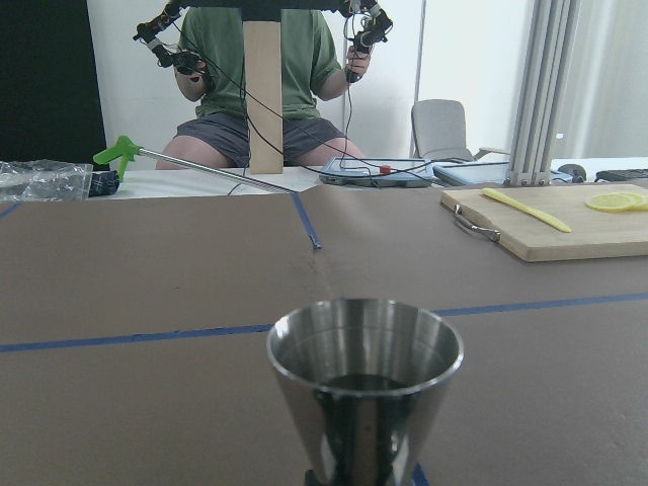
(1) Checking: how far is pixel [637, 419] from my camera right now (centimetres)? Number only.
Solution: 28.1
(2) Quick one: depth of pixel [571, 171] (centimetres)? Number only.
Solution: 129.3
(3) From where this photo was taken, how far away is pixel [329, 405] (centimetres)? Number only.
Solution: 15.2
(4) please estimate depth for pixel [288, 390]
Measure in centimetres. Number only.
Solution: 16.1
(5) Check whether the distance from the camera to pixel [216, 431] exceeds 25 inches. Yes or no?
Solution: no
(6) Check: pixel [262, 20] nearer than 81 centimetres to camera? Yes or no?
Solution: no
